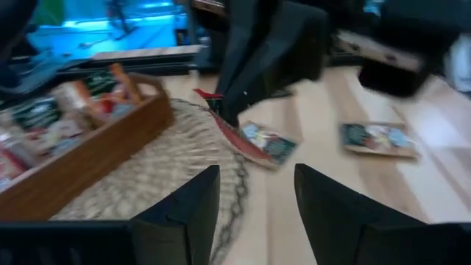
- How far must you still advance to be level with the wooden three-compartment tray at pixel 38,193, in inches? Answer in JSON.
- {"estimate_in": 3.6}
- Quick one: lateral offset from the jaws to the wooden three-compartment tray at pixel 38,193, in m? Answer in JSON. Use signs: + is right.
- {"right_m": -0.196}
